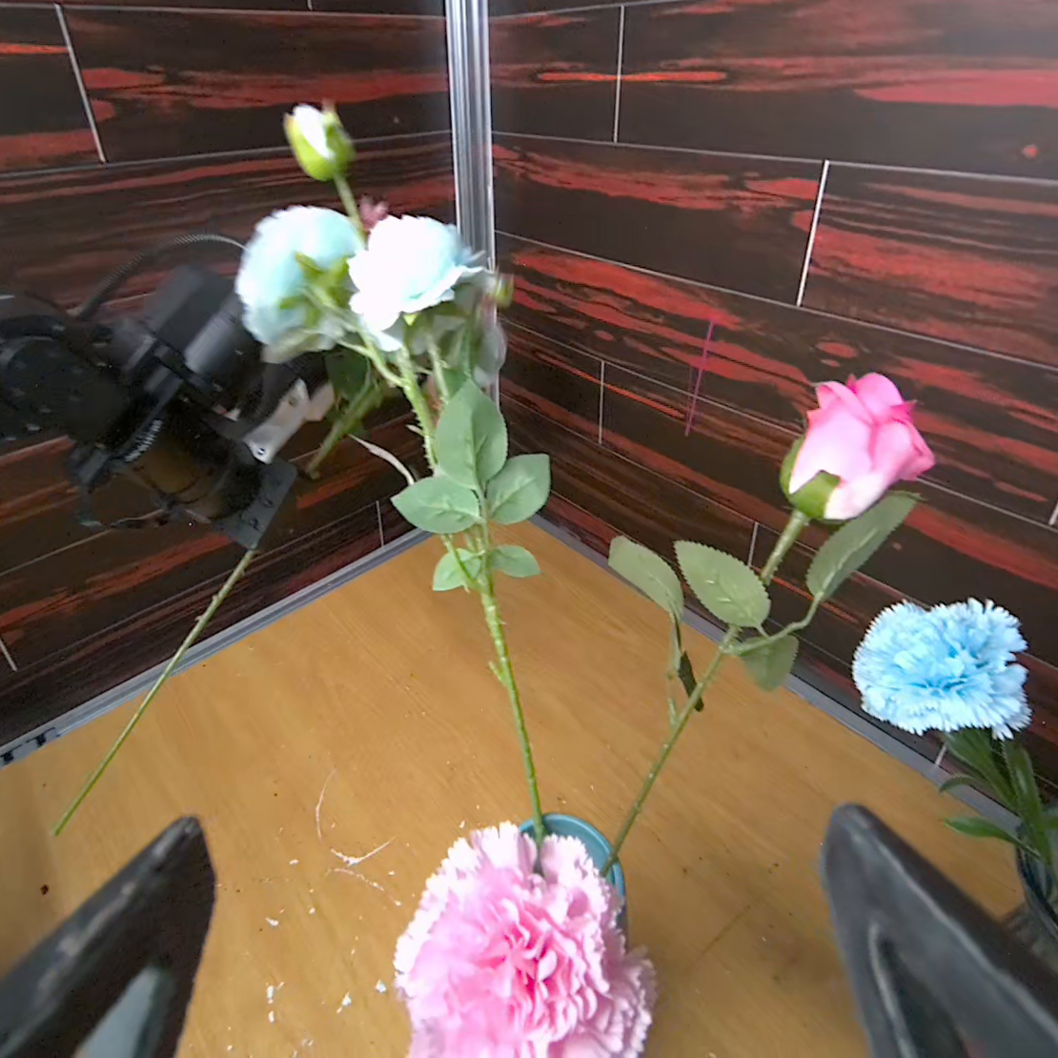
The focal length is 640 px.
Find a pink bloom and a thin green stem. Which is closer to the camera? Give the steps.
Pink bloom: at (522, 980), depth ≈ 18.0 cm
Thin green stem: at (65, 813), depth ≈ 60.7 cm
Depths: 18.0 < 60.7
Closer: pink bloom
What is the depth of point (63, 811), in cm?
61.0
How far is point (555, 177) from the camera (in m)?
0.75
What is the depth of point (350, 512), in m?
0.93
